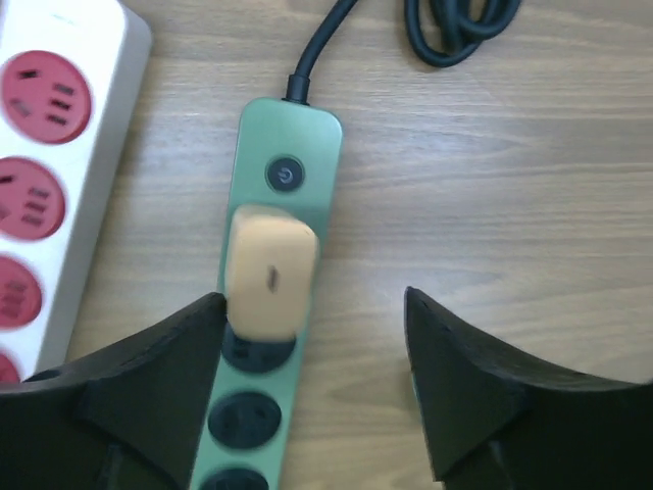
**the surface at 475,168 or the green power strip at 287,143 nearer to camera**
The green power strip at 287,143 is closer.

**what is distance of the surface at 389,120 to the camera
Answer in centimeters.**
The depth is 20.4cm.

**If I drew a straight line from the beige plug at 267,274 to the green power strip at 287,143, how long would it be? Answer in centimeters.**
Best guess: 6.6cm.

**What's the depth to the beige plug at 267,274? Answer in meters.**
I'd estimate 0.138m.

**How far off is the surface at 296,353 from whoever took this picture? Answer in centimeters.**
19.8cm from the camera.

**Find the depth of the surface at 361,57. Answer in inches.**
7.7in from the camera.

